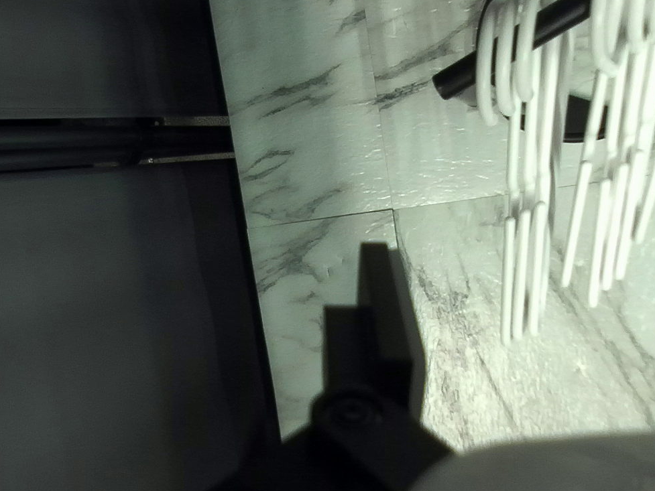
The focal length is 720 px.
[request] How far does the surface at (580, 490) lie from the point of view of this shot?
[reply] 3.0 in
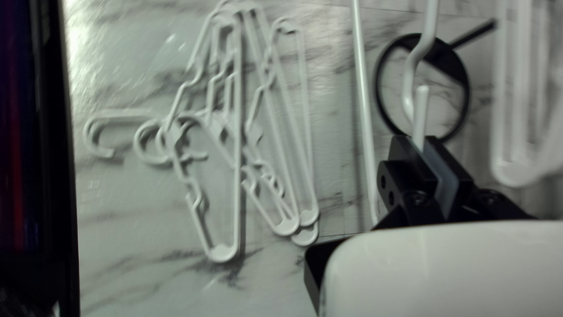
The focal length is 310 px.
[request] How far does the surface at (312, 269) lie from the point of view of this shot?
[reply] 3.8 in
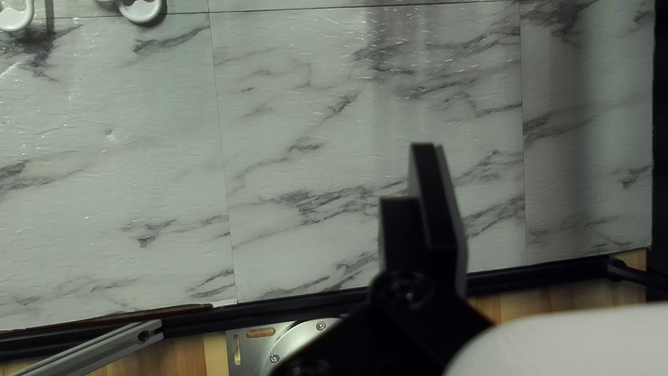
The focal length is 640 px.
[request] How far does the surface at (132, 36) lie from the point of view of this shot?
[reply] 22.8 in
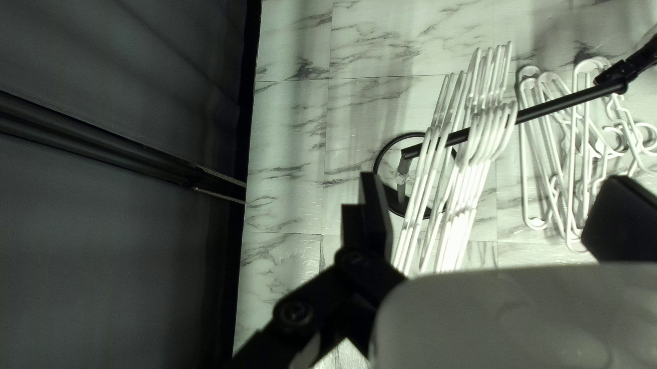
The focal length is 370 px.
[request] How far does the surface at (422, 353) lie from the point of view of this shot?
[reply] 2.7 in
